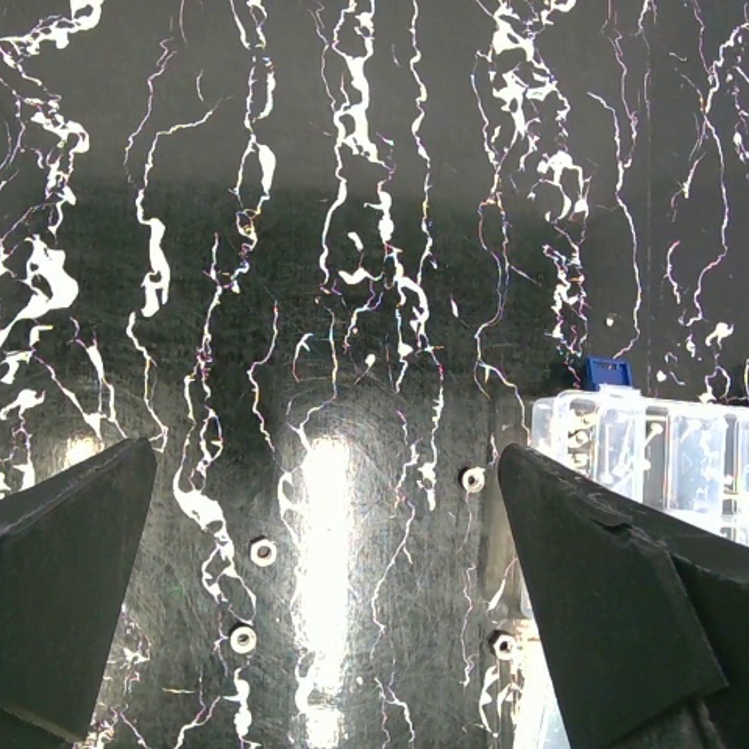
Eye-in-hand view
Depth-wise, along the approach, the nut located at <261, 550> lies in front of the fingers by 2 inches.
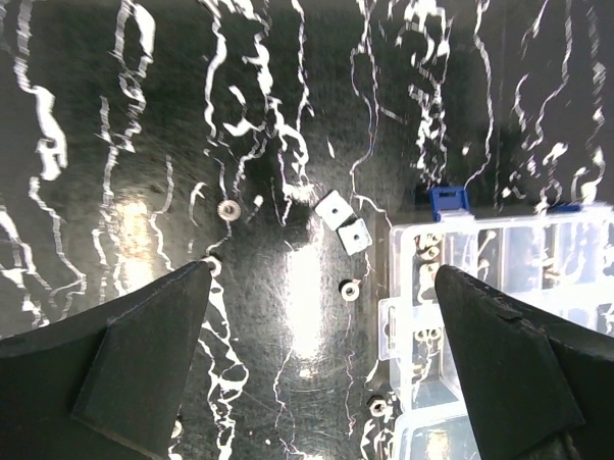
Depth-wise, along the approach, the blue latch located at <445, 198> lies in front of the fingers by 4 inches.
